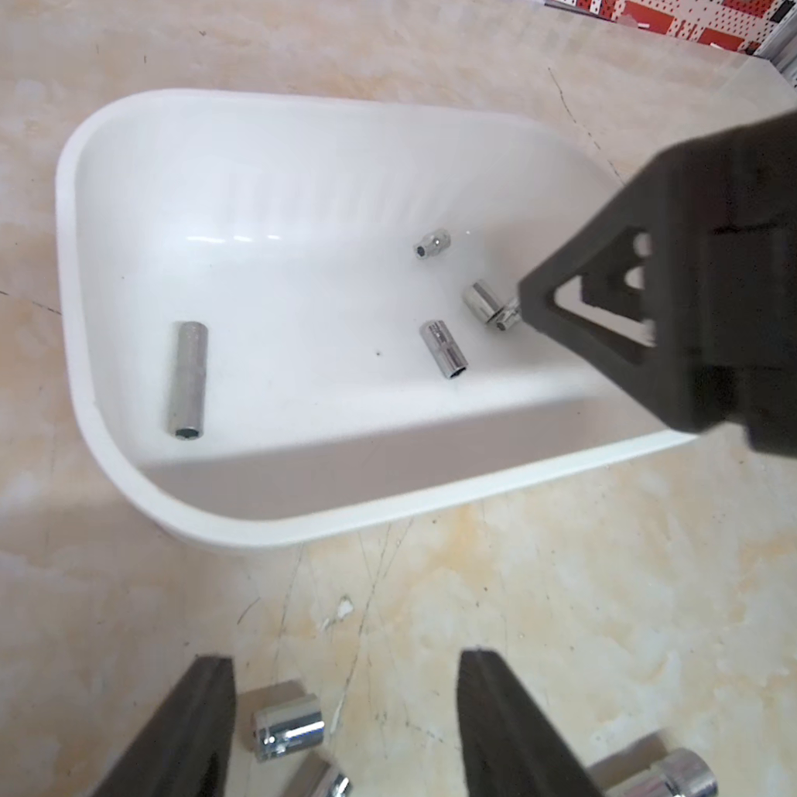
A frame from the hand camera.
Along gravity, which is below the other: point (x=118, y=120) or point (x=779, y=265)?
Point (x=118, y=120).
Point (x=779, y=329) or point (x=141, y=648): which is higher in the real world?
Point (x=779, y=329).
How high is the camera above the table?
19.7 cm.
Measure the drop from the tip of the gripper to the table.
9.4 cm.
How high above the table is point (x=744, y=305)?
13.2 cm.
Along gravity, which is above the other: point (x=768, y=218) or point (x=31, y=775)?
Point (x=768, y=218).
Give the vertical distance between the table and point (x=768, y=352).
13.0 cm.
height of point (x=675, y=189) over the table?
13.5 cm.
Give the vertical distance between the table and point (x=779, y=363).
13.1 cm.
